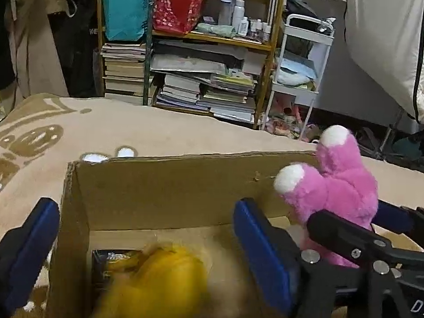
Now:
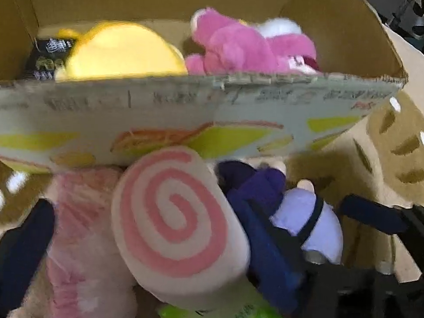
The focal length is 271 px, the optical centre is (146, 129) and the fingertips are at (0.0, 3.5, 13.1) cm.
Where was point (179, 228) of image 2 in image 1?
out of view
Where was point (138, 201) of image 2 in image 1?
out of view
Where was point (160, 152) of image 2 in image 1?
out of view
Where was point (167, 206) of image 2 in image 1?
out of view
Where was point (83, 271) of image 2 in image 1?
out of view
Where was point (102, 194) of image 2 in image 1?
out of view
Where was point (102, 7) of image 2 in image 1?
[146, 220]
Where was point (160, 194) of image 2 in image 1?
out of view
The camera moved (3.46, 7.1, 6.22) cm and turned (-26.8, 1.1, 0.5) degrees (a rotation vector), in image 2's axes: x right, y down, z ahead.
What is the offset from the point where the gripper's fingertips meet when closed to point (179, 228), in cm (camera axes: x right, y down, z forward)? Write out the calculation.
Match in image 1: out of view, so can't triangulate
Estimated depth ≈ 10.6 cm
Right of the camera ≈ 1.4 cm
Down from the camera ≈ 4.1 cm
From the fingertips = (right, down, depth) - fingertips = (1.4, 4.1, 10.6) - (0.0, 3.5, 13.1) = (1.4, 0.6, -2.5) cm
Between the fingers? maybe
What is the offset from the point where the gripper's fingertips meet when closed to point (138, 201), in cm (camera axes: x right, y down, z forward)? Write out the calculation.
Match in image 1: out of view, so can't triangulate
Estimated depth ≈ 12.2 cm
Right of the camera = (x - centre x) × depth / focal length = (138 - 146) × 12.2 / 271 = -0.4 cm
Down from the camera = (y - centre y) × depth / focal length = (201 - 129) × 12.2 / 271 = 3.2 cm
From the fingertips = (right, down, depth) - fingertips = (-0.4, 3.2, 12.2) - (0.0, 3.5, 13.1) = (-0.4, -0.3, -0.9) cm
Between the fingers? yes
